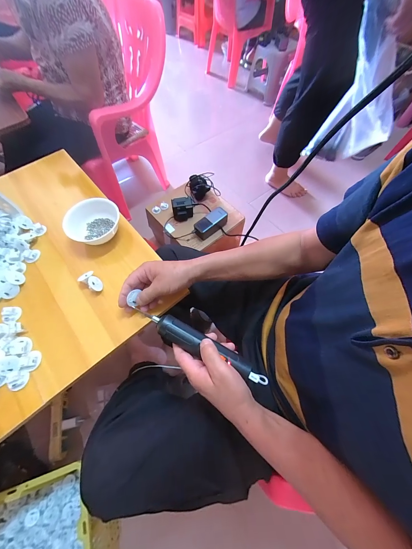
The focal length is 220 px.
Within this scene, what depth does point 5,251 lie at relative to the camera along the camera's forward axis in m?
0.467

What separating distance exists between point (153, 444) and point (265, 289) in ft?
1.149

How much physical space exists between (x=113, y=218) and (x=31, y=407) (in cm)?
37.9

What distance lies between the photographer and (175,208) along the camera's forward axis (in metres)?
0.802

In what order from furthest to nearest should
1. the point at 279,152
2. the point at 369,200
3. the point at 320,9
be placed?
the point at 279,152 → the point at 320,9 → the point at 369,200

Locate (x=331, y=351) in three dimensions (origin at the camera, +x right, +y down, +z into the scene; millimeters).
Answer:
(158, 96, 287)

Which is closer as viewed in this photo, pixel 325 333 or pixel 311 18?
pixel 325 333

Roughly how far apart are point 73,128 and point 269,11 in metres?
1.745

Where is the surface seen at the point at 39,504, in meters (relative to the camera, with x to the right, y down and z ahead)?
(-0.458, 0.631, 0.629)

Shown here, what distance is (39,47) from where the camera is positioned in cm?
64.5

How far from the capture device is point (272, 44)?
4.567ft

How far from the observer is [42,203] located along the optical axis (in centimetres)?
63.5

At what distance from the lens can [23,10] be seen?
22.21 inches

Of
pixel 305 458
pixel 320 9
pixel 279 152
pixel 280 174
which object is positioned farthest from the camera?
pixel 280 174

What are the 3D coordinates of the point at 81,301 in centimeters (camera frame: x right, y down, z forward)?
(-24.9, 5.2, 44.1)

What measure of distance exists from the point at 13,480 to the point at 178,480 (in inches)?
28.08

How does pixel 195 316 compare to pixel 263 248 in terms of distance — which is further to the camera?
pixel 195 316

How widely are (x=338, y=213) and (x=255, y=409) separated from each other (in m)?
0.293

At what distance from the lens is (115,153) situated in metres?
0.849

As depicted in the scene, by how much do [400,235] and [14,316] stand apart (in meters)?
0.599

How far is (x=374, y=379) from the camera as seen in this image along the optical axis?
0.232 meters

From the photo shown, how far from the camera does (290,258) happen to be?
401 millimetres
